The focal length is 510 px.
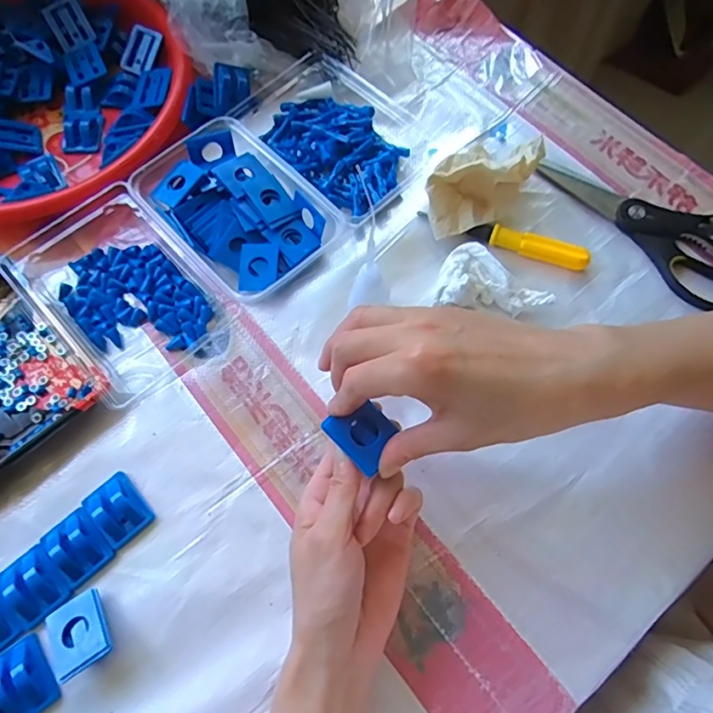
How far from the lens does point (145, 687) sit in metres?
0.323

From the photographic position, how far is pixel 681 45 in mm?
1592

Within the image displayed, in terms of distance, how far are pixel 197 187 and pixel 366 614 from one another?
0.357 meters

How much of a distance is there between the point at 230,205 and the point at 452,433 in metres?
0.284

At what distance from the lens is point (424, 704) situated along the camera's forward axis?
0.318m

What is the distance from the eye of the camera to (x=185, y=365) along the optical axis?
408mm

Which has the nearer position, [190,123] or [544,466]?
[544,466]

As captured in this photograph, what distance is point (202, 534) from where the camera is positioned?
14.13 inches

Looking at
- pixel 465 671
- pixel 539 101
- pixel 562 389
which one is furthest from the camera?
pixel 539 101

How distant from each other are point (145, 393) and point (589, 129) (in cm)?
46.5

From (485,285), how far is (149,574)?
32.6 cm

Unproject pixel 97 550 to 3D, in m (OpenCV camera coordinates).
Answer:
(-0.176, 0.132, 0.348)

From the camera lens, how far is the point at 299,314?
422 mm

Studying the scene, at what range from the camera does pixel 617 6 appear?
1291 millimetres

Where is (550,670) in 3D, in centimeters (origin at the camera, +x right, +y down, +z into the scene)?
(12.2, 19.8, 32.1)

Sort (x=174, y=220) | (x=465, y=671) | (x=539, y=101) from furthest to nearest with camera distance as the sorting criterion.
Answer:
(x=539, y=101)
(x=174, y=220)
(x=465, y=671)

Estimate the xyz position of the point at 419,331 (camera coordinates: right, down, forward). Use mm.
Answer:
(31, -13, 257)

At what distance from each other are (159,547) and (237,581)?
0.061m

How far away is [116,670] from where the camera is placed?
328 mm

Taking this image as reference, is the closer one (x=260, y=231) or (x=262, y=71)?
(x=260, y=231)

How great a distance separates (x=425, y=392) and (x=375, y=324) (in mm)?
54

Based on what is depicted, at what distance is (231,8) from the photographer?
47.1 cm

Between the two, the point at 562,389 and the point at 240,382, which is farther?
the point at 240,382
